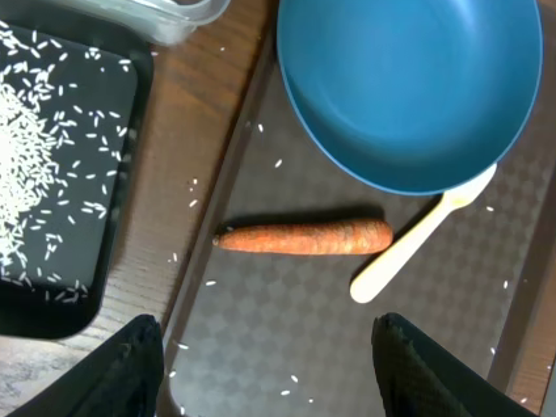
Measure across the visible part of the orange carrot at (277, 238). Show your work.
True span ≈ 13.3 cm
Edges: (214, 240), (392, 235)
Span in pixels = √((392 − 214)² + (240 − 235)²) = 178 px
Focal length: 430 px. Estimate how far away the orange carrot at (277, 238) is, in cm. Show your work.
Depth = focal length × true span / span in pixels = 430 × 13.3 / 178 = 32.1 cm
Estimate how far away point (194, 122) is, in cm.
29.6
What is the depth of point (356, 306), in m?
0.335
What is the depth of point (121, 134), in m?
0.281
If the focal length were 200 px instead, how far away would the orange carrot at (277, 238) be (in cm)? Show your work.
Depth = focal length × true span / span in pixels = 200 × 13.3 / 178 = 14.9 cm
